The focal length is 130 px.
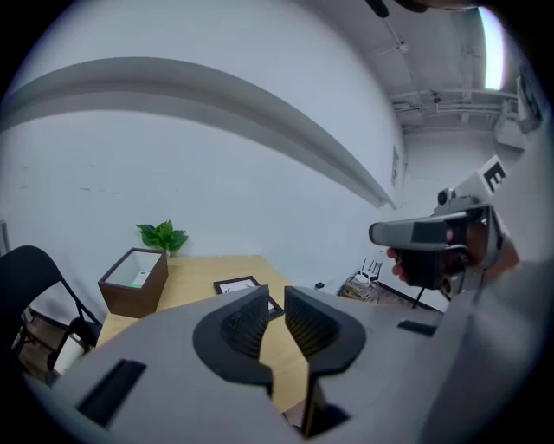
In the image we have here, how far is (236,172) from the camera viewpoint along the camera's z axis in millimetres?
598

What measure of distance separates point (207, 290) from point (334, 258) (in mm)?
1224

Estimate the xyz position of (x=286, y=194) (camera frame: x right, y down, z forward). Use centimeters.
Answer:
(6.1, -16.7, 78.1)

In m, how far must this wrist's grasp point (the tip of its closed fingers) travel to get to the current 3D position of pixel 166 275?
0.48

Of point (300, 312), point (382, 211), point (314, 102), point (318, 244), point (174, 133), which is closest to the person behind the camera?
point (300, 312)

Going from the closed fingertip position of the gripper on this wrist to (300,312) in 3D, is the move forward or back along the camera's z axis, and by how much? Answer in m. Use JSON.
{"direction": "back", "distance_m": 0.028}

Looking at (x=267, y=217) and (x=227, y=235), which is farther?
(x=267, y=217)

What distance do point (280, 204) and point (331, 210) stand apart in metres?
0.53

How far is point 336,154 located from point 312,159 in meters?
0.23

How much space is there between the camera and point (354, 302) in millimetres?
70

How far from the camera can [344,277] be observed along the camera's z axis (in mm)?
1538

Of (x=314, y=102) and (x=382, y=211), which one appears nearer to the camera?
(x=314, y=102)

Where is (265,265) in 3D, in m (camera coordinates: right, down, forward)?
(-0.058, 0.222, 0.642)

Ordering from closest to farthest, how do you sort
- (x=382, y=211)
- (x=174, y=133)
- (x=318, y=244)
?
(x=174, y=133), (x=318, y=244), (x=382, y=211)

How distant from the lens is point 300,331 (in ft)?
0.27

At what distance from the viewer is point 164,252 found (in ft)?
1.18

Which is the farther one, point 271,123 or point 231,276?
point 271,123

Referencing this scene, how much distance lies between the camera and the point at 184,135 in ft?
1.43

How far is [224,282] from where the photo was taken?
43.3 centimetres

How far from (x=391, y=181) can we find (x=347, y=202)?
1111mm

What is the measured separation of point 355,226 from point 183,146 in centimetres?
165.8

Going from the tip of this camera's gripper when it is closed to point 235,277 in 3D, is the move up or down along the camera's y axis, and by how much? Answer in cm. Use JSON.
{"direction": "down", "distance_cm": 17.2}

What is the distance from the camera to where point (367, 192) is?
4.667 ft

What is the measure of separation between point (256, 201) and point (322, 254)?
78.4 centimetres

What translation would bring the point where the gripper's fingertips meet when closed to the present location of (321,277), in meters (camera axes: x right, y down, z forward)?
(0.436, 0.493, 1.095)

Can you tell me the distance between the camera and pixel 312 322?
71 millimetres

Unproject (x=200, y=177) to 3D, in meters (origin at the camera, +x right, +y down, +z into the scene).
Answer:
(-0.339, -0.199, 0.516)
